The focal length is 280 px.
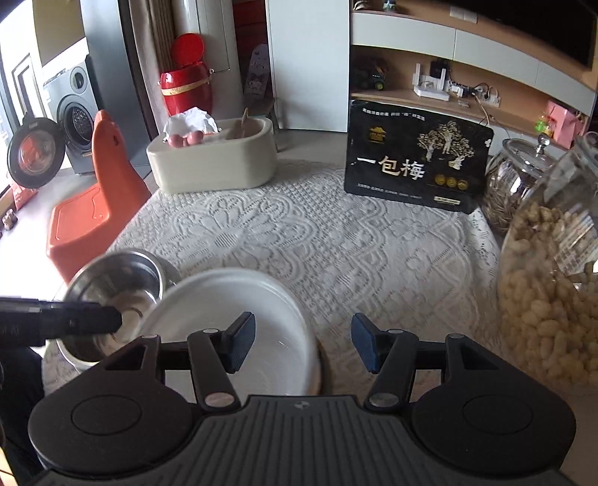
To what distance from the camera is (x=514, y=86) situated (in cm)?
121.6

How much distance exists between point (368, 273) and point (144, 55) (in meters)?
1.530

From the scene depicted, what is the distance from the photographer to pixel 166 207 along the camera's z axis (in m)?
0.481

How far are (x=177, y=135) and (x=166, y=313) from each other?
1.193 ft

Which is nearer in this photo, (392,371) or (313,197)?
(392,371)

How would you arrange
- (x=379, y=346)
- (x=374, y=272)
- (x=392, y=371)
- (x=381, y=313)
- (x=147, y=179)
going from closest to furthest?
(x=392, y=371) → (x=379, y=346) → (x=381, y=313) → (x=374, y=272) → (x=147, y=179)

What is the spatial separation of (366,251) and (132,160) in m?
1.718

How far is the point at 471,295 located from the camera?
0.318 meters

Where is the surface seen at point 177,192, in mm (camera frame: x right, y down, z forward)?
(-246, -116, 501)

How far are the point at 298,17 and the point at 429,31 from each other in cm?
69.4

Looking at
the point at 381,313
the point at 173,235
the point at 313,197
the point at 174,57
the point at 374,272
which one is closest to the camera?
the point at 381,313

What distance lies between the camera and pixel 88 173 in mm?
1573

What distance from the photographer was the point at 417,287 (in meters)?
0.339

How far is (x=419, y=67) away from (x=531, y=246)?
67.00 inches

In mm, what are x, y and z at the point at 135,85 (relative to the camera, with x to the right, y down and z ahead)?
(-892, -887, 1094)

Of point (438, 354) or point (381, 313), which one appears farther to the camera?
point (381, 313)

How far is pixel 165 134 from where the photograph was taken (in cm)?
48.7

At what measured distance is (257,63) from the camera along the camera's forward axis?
4.816 feet

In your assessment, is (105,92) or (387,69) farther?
(387,69)

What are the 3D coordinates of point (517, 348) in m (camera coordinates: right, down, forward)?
(0.242, 0.109, 0.232)

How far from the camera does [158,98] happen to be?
47.02 inches

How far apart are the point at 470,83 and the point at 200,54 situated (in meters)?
1.670

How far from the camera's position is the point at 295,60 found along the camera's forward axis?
128.6 cm
